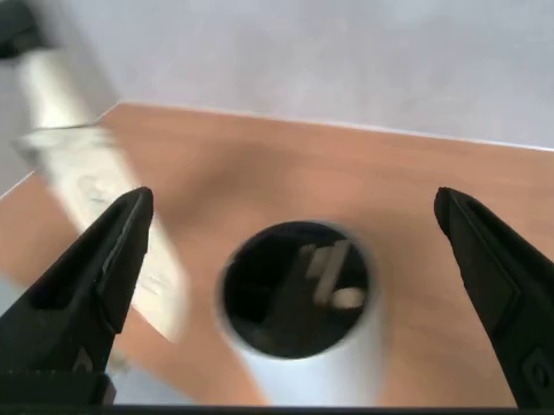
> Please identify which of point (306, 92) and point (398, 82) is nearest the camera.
point (398, 82)
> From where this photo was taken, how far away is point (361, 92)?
739 mm
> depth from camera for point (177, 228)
731 mm
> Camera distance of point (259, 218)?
701 mm
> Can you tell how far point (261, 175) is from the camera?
789 mm
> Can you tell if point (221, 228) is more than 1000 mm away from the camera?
no
